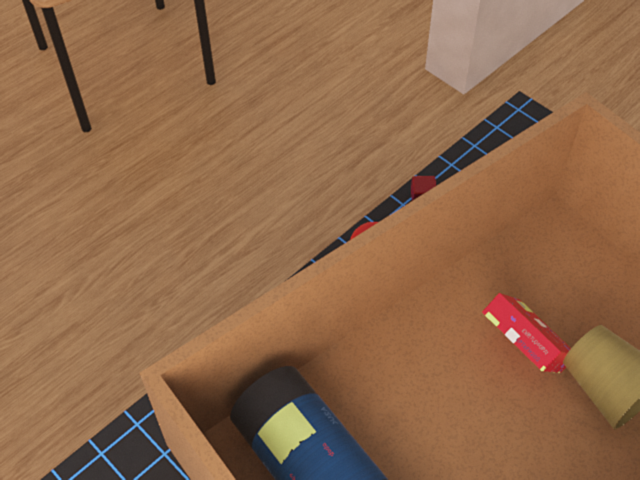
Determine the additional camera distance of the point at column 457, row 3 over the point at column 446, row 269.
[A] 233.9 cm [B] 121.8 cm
B
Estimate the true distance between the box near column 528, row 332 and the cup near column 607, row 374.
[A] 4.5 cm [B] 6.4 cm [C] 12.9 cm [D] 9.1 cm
D
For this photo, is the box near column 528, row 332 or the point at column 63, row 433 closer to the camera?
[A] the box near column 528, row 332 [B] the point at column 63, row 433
A
